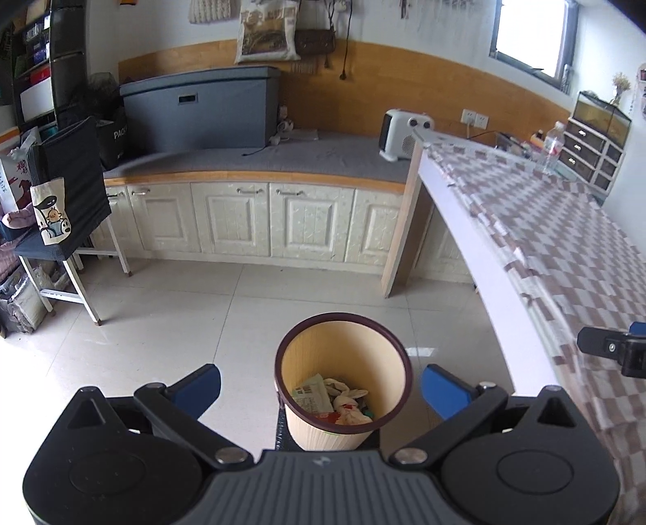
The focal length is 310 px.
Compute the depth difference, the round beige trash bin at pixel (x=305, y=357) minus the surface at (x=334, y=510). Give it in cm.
Around 60 cm.
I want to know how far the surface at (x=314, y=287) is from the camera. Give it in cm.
Around 142 cm.
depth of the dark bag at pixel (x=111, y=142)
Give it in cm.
Around 110 cm.
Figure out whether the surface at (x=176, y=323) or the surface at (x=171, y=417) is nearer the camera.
The surface at (x=171, y=417).
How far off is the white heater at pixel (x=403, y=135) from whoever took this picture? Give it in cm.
Around 125 cm.
